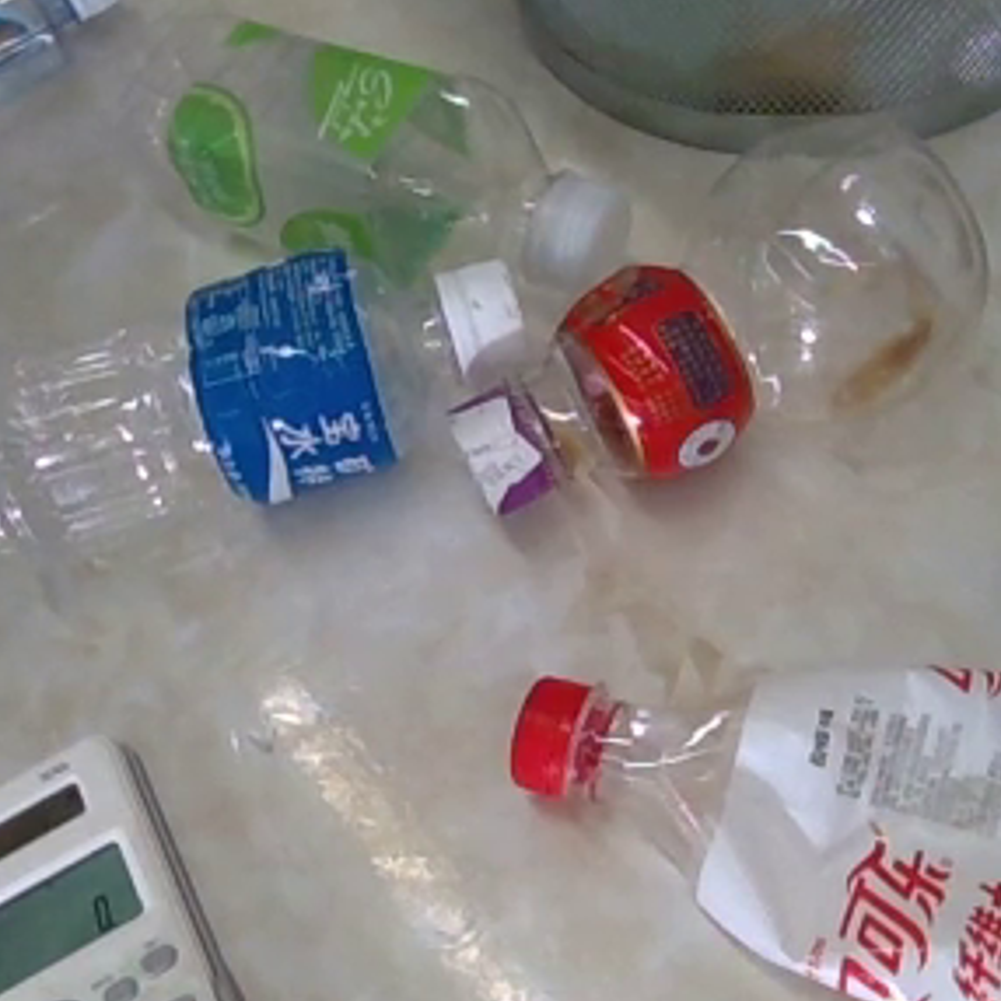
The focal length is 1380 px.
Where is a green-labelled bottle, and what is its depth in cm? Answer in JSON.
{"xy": [344, 131], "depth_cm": 39.9}
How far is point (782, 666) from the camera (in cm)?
35.4
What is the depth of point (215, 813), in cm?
37.0
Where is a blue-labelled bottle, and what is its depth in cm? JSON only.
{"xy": [253, 383], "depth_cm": 36.1}
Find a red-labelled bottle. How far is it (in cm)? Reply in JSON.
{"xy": [663, 369], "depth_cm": 34.5}
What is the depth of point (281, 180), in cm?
41.1
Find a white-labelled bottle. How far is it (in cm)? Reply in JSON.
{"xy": [992, 862], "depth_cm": 29.7}
